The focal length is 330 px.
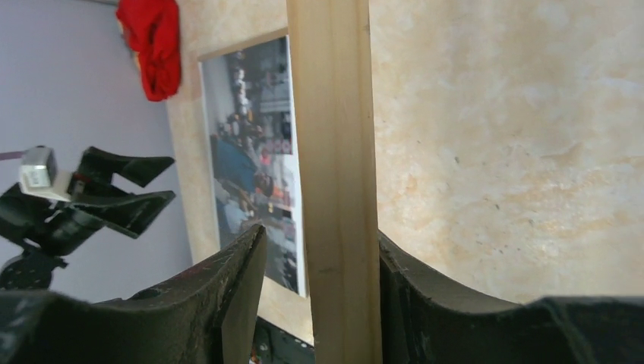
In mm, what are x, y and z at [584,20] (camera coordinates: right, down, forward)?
(188, -117, 233)

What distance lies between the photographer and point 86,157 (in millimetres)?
487

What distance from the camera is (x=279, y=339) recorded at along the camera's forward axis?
60.6cm

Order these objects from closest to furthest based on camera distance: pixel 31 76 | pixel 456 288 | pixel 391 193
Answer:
pixel 456 288 < pixel 391 193 < pixel 31 76

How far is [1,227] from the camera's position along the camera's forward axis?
17.19 inches

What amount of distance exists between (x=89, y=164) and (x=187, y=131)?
0.911 feet

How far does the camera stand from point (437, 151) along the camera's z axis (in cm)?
32.9

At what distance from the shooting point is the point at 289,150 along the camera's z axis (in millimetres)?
490

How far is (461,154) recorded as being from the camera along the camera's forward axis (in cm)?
31.2

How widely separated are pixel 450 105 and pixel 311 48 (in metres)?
0.268

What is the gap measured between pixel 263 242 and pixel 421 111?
251 millimetres

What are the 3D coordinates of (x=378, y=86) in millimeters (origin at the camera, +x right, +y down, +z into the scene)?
(63, -109, 365)

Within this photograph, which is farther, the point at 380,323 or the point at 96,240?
the point at 96,240

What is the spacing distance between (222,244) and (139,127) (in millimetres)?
392

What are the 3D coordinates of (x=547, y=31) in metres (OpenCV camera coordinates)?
(0.173, -0.117, 0.249)

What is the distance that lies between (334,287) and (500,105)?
0.857 ft

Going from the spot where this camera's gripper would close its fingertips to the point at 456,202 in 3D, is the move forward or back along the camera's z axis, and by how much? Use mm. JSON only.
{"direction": "forward", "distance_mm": 175}

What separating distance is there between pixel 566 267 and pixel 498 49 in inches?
7.43

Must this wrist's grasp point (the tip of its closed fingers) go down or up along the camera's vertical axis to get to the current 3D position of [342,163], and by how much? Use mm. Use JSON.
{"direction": "up", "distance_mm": 26}

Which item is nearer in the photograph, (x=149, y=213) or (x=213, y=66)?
(x=149, y=213)

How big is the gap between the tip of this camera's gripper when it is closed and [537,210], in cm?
22.3

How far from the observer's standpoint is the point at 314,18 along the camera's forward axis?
7.7 cm

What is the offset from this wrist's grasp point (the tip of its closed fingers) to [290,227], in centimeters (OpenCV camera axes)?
(-4.6, 4.9, 37.2)

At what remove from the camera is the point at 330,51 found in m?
0.079

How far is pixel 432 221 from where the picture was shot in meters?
0.346

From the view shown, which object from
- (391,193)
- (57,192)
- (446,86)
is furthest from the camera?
(57,192)

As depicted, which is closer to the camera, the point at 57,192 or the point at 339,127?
the point at 339,127
